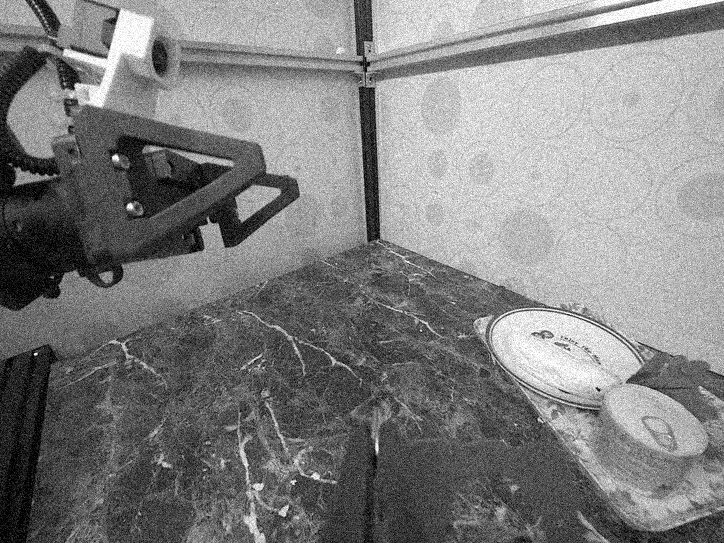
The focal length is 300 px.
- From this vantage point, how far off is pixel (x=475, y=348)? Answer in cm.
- 46.6 cm
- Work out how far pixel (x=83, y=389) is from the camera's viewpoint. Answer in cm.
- 45.2 cm
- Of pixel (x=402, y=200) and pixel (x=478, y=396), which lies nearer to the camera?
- Pixel (x=478, y=396)
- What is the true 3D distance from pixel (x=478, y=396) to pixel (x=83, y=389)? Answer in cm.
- 55.3 cm
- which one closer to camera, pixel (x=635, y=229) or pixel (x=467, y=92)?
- Pixel (x=635, y=229)
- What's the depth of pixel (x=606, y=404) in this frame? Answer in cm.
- 29.3 cm
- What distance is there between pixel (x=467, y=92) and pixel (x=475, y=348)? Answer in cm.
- 46.2 cm
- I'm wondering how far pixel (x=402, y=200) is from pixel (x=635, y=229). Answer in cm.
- 49.6 cm
